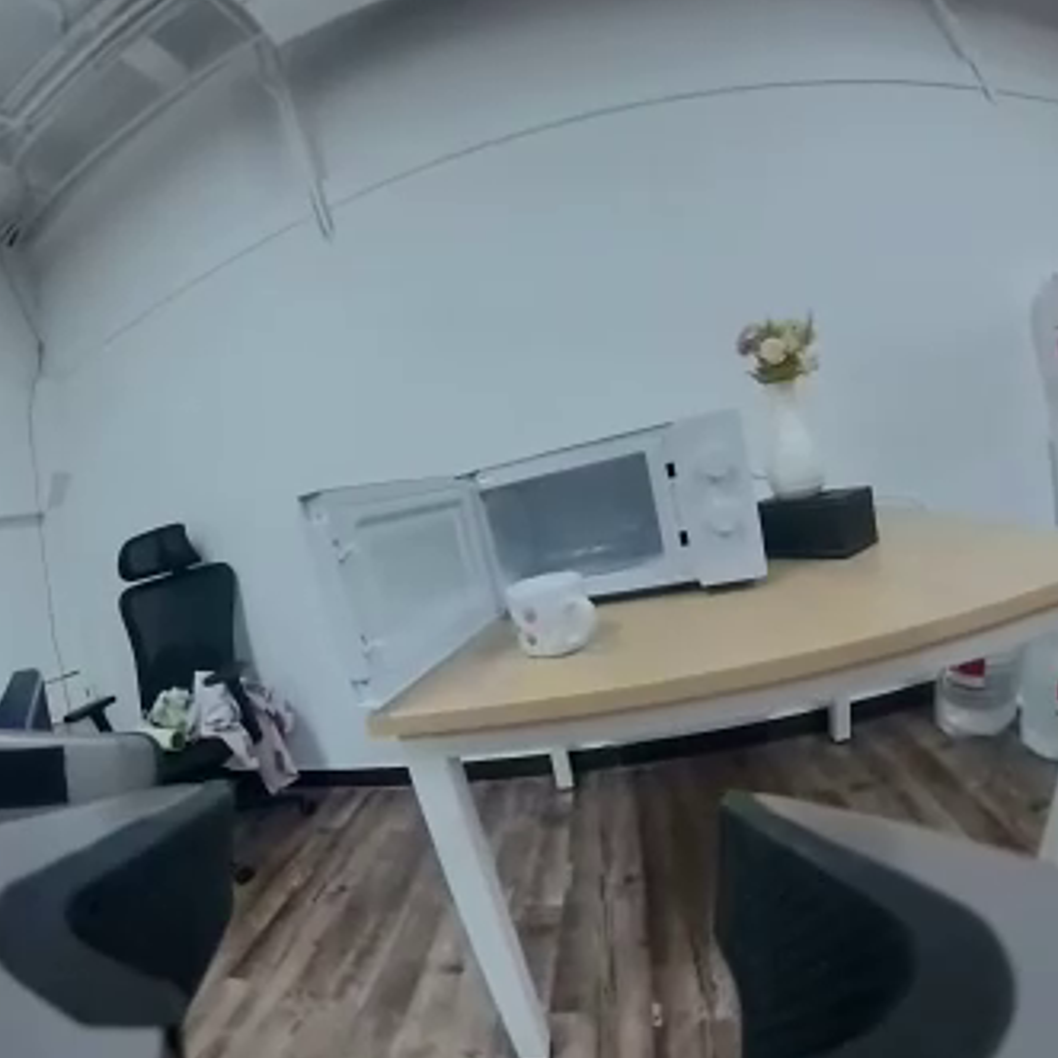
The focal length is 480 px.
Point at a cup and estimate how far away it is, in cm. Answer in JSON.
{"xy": [551, 612], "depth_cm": 57.1}
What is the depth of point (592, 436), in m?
1.424
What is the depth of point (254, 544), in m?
1.761
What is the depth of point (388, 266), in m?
1.499
